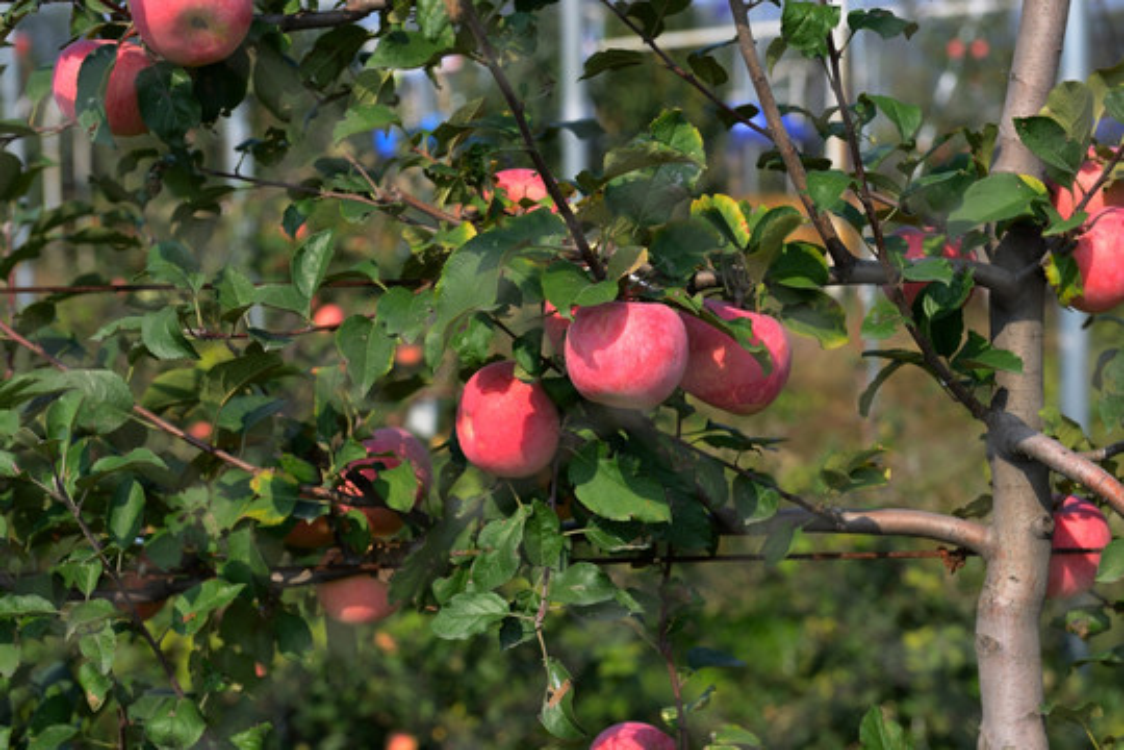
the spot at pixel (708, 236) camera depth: 131 centimetres
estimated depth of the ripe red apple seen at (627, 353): 124 centimetres
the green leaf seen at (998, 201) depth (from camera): 136 centimetres
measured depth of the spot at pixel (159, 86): 149 centimetres
